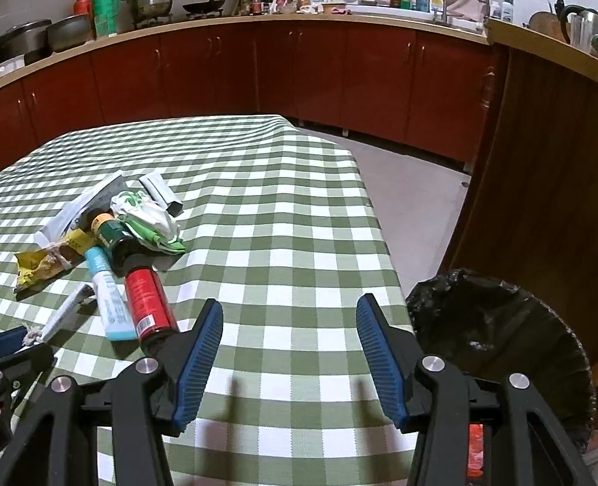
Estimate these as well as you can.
Comparing the spot at x=399, y=211 and the red bottle located at x=147, y=301, the more distant object is the spot at x=399, y=211.
From the viewpoint of this photo, the spot at x=193, y=19 is 1446 mm away.
The z-distance from the camera to the held wrapper located at x=66, y=313 is 154 mm.
Looking through the camera, the black bag located at x=500, y=343 is about 268 mm away.
Looking at the spot at x=71, y=299 and the spot at x=513, y=82, the camera sits closer to the spot at x=71, y=299.
